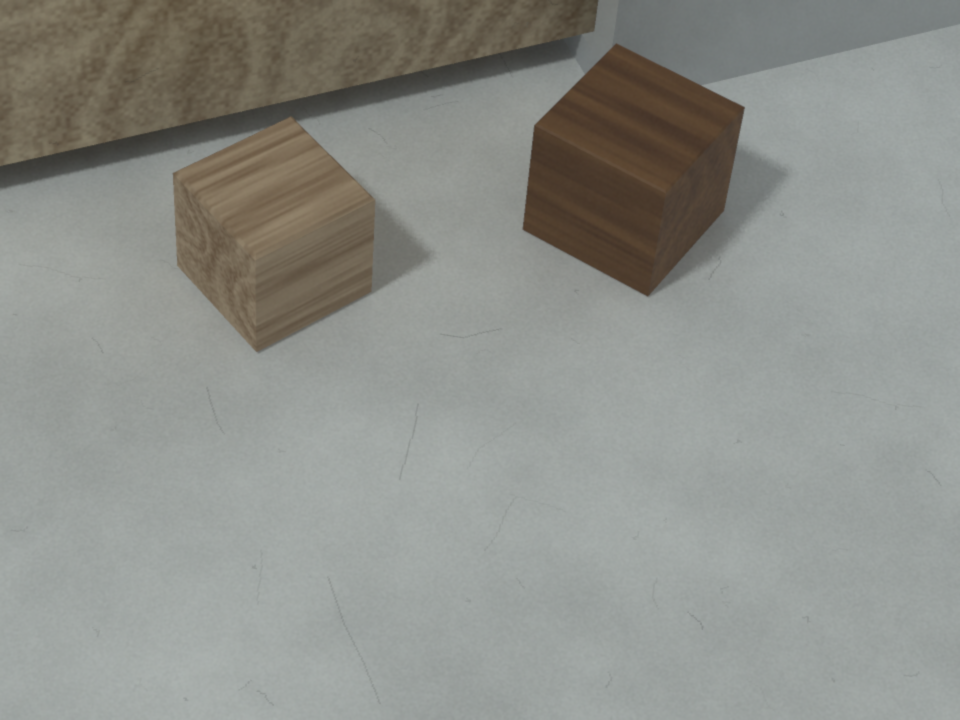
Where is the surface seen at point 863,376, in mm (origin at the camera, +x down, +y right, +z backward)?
(3, 81, -503)

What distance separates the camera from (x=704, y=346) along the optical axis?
50.6 centimetres

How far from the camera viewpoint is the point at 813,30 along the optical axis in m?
0.56

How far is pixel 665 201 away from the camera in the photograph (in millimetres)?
492

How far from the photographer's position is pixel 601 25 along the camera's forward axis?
54.0 cm

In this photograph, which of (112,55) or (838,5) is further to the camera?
(838,5)

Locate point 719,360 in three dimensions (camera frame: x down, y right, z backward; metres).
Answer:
(0.000, 0.051, -0.504)

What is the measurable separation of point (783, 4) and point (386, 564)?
172mm

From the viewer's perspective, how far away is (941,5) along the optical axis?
571 mm

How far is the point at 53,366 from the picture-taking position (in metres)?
0.49

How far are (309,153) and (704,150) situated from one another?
0.270ft

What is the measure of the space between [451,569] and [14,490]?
88 mm

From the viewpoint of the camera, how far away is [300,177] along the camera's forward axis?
0.49m

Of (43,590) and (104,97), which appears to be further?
(104,97)

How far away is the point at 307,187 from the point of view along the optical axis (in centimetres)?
48.8

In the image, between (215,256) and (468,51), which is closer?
(215,256)
